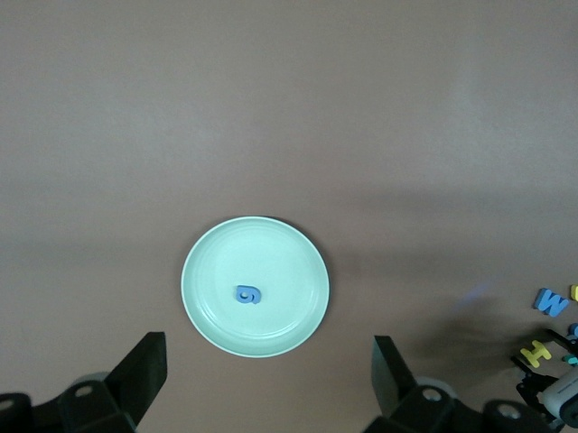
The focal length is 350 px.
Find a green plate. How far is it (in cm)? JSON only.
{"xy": [259, 253], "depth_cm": 48.3}
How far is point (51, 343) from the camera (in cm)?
51.5
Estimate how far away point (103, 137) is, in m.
0.467
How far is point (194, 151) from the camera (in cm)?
46.9
